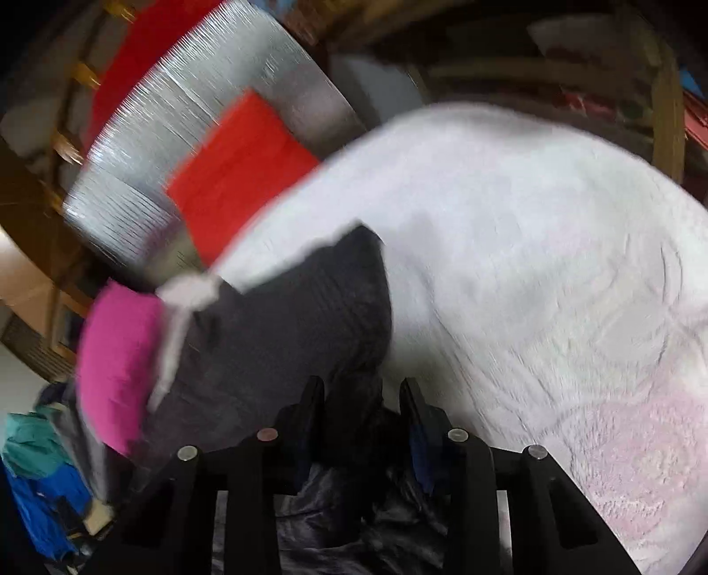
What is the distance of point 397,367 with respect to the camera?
0.581ft

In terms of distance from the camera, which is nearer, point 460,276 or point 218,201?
point 460,276

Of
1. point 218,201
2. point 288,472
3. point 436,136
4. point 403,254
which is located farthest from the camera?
point 218,201

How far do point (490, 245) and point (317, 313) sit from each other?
0.136 metres

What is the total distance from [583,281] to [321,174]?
45.8 centimetres

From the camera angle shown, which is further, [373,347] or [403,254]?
[403,254]

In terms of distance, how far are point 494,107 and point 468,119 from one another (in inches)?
2.40

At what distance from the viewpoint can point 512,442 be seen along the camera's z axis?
113 mm

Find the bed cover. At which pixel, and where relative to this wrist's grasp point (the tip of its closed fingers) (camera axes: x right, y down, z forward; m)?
(531, 266), offset (0.115, -0.067, 0.026)

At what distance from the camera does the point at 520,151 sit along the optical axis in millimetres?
210

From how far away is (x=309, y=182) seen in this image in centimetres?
46.6

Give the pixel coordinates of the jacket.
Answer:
[288, 332]

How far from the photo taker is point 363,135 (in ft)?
2.335

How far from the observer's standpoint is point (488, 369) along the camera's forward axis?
0.466 ft

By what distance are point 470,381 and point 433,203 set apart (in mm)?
175

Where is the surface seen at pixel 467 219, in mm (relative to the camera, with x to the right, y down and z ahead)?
(92, -78, 208)

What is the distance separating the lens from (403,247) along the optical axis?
0.765 ft

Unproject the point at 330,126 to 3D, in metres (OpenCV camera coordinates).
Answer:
(-0.084, -0.548, 0.669)

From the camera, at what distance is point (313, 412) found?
0.307 ft
